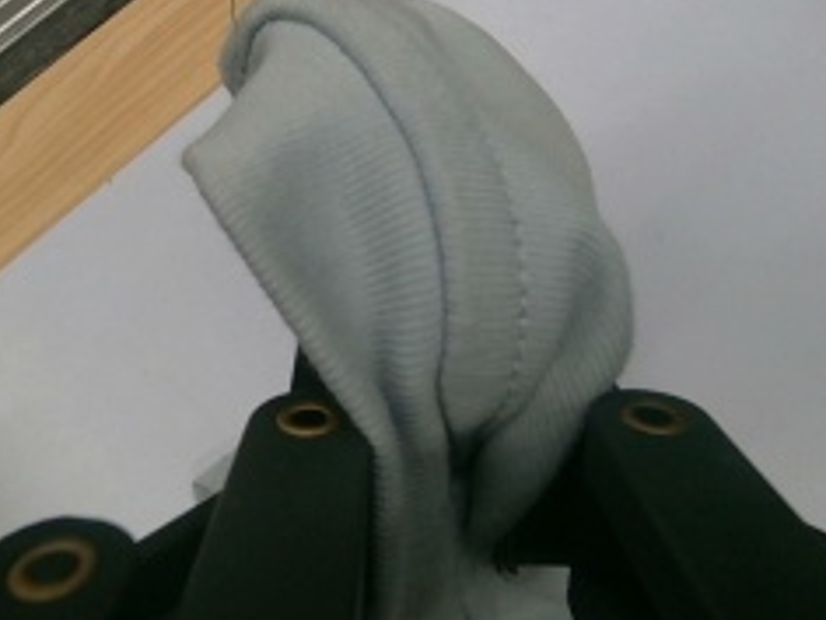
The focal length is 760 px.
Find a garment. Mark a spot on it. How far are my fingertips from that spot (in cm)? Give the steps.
Where the fingertips would meet: pixel (418, 306), depth ≈ 11.4 cm
Garment: pixel (386, 166), depth ≈ 8.0 cm
Forward = object depth - fingertip depth = 8.0 - 11.4 = -3.4 cm
Right of the fingertips ≈ -0.6 cm
Down from the fingertips ≈ -1.7 cm
Total distance = √(forward² + right² + down²) = √((-3.4)² + (-0.6)² + (-1.7)²) = 3.8 cm
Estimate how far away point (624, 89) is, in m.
0.402
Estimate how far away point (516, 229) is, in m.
0.080
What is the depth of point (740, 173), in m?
0.384
